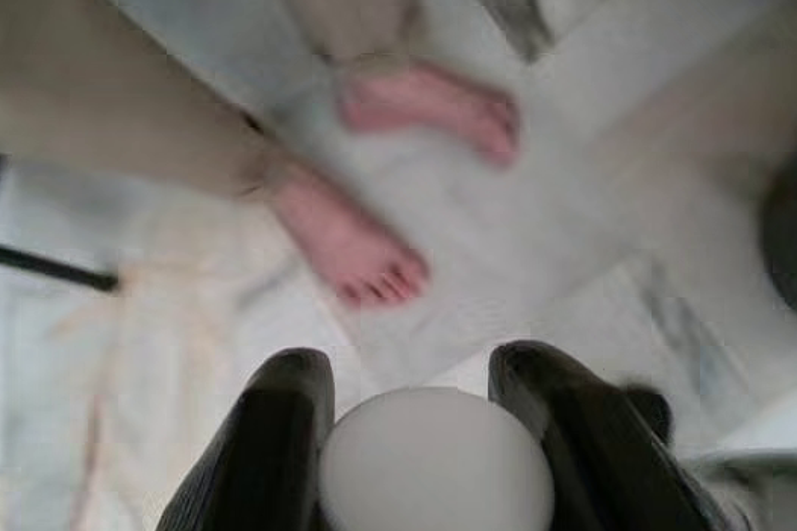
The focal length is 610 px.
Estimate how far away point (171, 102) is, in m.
0.464
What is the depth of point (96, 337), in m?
0.778
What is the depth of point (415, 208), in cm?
69.2
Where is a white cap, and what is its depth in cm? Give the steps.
Location: (437, 481)
Endpoints: (323, 516), (550, 516)
Apparent span = 550 - 323 = 227 px
Actual span ≈ 2.6 cm
Depth = focal length × actual span / apparent span = 610 × 2.6 / 227 = 7.0 cm
